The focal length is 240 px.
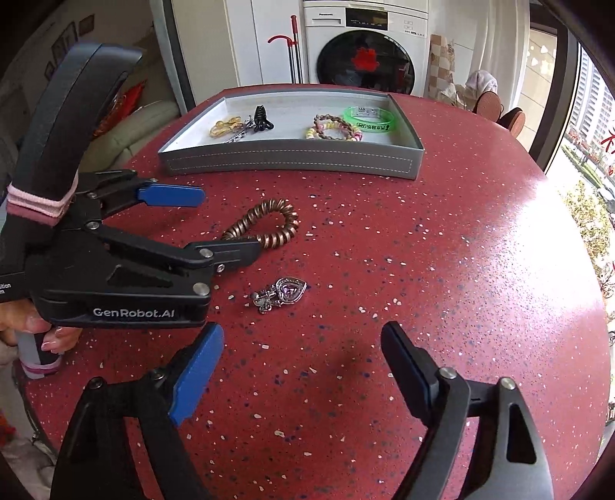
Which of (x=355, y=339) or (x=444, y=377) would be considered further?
(x=355, y=339)

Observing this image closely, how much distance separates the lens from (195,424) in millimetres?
106

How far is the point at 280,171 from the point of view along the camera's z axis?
0.757 ft

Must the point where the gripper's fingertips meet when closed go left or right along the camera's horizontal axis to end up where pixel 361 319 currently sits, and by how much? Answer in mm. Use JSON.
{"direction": "right", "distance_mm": 36}

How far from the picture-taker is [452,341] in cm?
12.4

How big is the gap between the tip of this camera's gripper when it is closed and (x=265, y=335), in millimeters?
26

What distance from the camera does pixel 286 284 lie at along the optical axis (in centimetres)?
15.1

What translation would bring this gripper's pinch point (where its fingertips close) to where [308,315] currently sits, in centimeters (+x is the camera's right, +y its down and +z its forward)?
(0.4, -0.4, 1.4)

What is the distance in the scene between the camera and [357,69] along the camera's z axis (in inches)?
34.05

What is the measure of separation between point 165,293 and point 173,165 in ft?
0.729

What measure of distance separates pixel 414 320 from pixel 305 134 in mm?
251

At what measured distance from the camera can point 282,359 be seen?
129mm

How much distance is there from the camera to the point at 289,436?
103 mm

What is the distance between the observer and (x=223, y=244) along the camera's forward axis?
12.7 centimetres

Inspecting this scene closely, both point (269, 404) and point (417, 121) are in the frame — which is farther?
point (417, 121)

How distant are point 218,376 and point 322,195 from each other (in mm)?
166

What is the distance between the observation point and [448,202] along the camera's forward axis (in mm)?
195

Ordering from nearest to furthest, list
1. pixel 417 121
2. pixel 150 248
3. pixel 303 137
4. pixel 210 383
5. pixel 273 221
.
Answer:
pixel 150 248 → pixel 210 383 → pixel 273 221 → pixel 303 137 → pixel 417 121

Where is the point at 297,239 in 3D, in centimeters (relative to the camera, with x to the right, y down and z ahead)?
(-0.2, -1.7, 17.7)

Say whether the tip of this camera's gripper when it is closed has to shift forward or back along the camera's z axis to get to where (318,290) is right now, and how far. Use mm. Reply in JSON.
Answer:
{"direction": "forward", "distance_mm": 23}

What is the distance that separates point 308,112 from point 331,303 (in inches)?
12.39

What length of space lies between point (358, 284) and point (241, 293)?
7.8 centimetres

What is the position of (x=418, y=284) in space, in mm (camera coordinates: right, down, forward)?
(81, 15, 149)

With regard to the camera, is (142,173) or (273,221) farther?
(142,173)

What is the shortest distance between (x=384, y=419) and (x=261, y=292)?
107 millimetres

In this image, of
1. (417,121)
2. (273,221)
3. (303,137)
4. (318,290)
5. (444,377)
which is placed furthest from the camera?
(417,121)

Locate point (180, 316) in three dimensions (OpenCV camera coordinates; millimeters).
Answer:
(-52, 23, 91)
